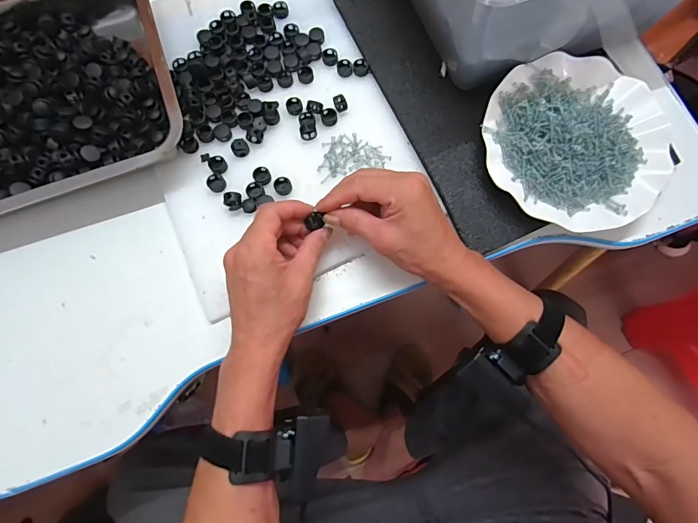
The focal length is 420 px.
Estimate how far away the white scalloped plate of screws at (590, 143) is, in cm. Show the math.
Edge pixels: (483, 143), (672, 143)
Physical span: about 18.8 cm
Apparent span = 672 - 483 = 189 px
Distance = focal length * physical span / apparent span = 420 * 18.8 / 189 = 41.8 cm
